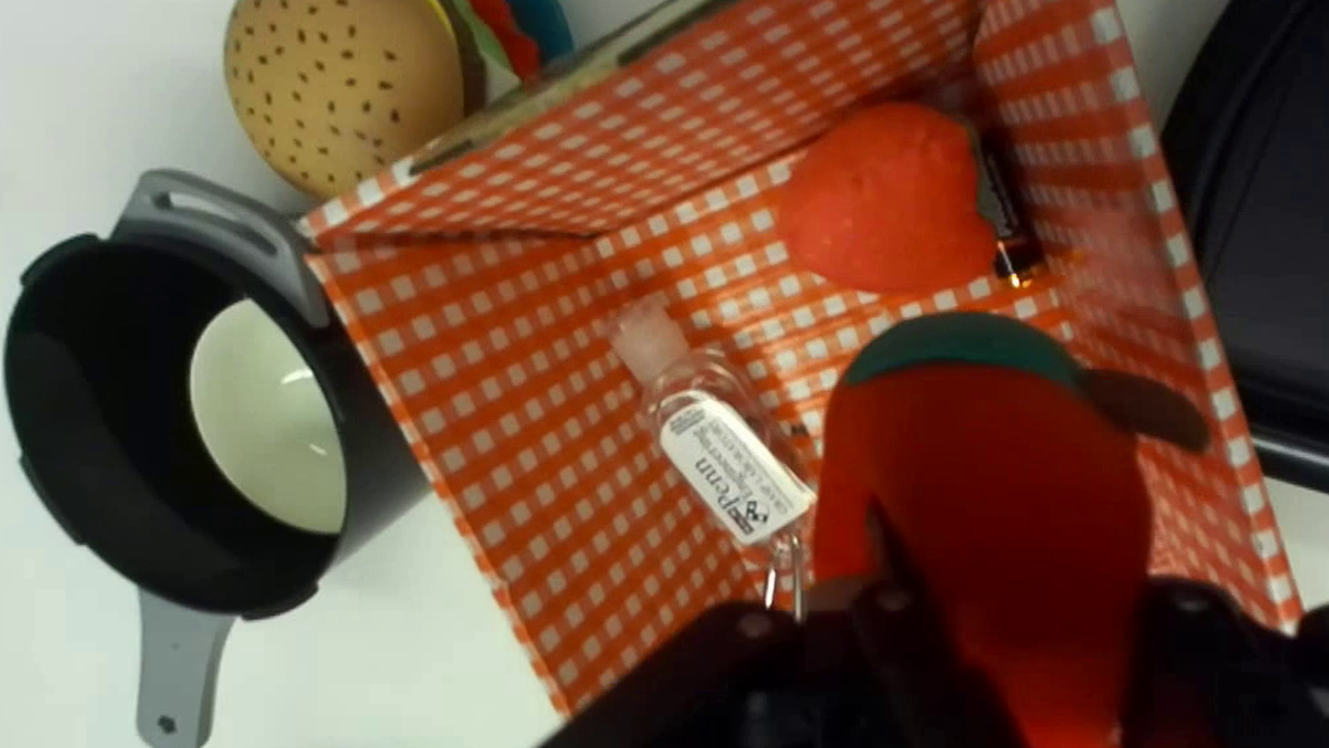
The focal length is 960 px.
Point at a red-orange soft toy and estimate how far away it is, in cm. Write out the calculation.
Pixel: (883, 195)
Edge pixels: (780, 227), (978, 181)
Apparent span = sqrt((978 - 780)^2 + (227 - 181)^2) = 203 px
Real span: about 5.0 cm
Depth = focal length * real span / apparent span = 960 * 5.0 / 203 = 23.6 cm
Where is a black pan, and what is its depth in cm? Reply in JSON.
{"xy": [170, 419], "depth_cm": 32.8}
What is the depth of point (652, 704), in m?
0.105
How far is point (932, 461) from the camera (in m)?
0.152
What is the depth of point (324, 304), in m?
0.268
